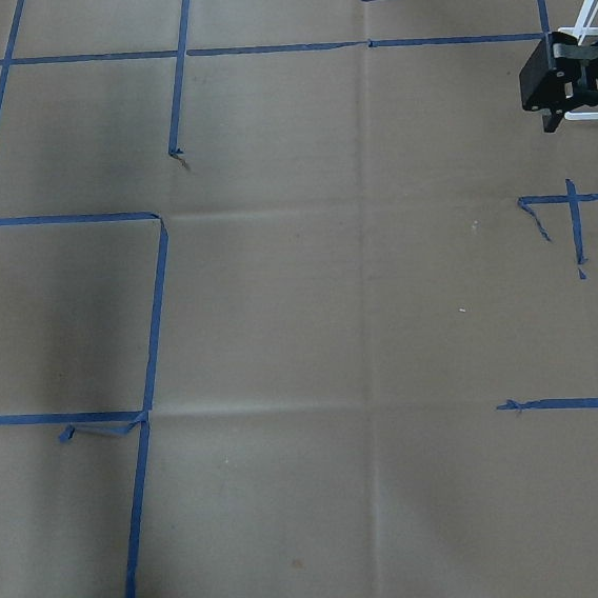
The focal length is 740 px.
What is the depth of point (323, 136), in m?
0.930
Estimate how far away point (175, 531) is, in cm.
74.6
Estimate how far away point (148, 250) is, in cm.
87.4
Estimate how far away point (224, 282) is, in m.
0.856
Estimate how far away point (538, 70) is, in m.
0.474
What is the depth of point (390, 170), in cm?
90.3
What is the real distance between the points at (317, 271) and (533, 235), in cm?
25.6
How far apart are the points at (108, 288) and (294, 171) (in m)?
0.260
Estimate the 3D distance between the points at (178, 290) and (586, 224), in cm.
48.3
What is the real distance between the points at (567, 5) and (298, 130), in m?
0.400
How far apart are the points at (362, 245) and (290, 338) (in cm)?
13.7
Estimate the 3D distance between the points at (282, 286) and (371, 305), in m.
0.105
